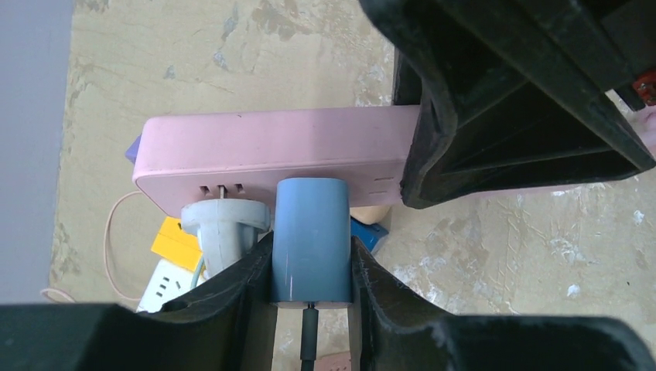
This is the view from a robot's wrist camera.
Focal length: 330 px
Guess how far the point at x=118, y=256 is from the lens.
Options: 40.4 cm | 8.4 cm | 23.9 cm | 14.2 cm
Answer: 40.4 cm
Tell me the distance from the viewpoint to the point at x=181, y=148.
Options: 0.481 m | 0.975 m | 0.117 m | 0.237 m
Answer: 0.117 m
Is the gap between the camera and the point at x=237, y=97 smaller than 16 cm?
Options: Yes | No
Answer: No
